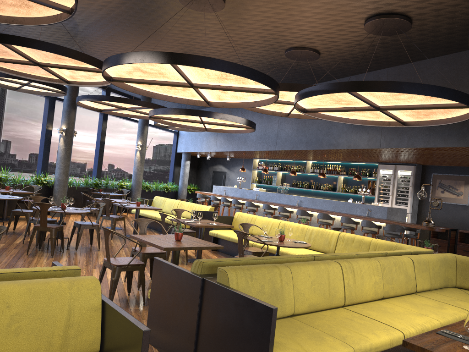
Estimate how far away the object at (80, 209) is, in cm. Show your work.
Edge pixels: (72, 208), (86, 209)
Physical size ≈ 26.0 cm
Size in the image = √((86 − 72)² + (209 − 208)²) = 14 px
Focal length ≈ 410 px
Distance = focal length × physical size / size in the image = 410 × 26.0 / 14 = 761.4 cm
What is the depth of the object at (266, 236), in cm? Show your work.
Edge pixels: (258, 235), (271, 238)
Physical size ≈ 21.9 cm
Size in the image = √((271 − 258)² + (238 − 235)²) = 13 px
Distance = focal length × physical size / size in the image = 410 × 21.9 / 13 = 690.7 cm
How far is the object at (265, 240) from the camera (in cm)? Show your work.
Edge pixels: (259, 240), (272, 240)
Physical size ≈ 19.1 cm
Size in the image = 272 − 259 = 13 px
Distance = focal length × physical size / size in the image = 410 × 19.1 / 13 = 602.4 cm
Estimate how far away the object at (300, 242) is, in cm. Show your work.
Edge pixels: (292, 241), (306, 242)
Physical size ≈ 23.3 cm
Size in the image = √((306 − 292)² + (242 − 241)²) = 14 px
Distance = focal length × physical size / size in the image = 410 × 23.3 / 14 = 682.4 cm
